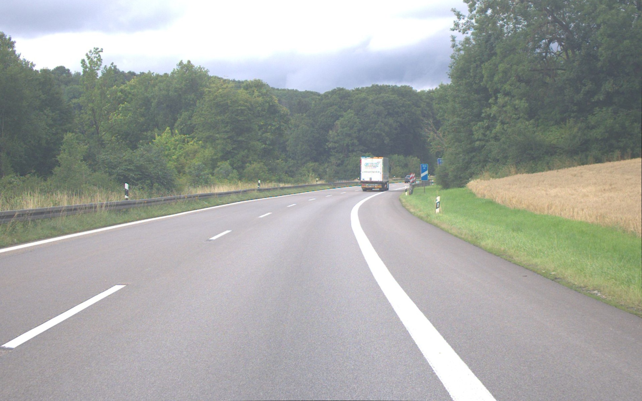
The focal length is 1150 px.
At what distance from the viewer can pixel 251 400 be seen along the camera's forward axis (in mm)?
8036

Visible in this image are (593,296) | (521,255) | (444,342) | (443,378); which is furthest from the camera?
(521,255)

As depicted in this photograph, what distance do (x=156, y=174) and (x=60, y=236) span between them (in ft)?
102

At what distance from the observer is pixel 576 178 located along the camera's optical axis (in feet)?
216

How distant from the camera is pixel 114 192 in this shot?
1804 inches

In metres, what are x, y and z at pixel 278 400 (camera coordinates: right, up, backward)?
(-0.28, -1.42, -7.99)

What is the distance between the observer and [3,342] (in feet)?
35.0

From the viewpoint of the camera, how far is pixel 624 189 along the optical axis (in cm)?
5259

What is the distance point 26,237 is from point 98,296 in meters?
12.4

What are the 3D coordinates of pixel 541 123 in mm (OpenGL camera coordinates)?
(15476, 5020, -79531)

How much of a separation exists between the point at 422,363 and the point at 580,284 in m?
8.09

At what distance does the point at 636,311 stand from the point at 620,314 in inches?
16.8

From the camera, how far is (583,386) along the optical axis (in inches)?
341

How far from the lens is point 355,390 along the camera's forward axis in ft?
27.4

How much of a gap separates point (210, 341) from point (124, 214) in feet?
93.8

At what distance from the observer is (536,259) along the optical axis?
2159 centimetres

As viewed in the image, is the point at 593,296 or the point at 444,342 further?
the point at 593,296

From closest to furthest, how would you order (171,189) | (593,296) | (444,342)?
(444,342) → (593,296) → (171,189)

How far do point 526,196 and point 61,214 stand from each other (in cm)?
3006

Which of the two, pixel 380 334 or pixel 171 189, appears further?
pixel 171 189

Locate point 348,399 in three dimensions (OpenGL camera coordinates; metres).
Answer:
(0.21, -1.43, -8.11)

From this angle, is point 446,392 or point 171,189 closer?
point 446,392

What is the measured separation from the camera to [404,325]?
1225cm
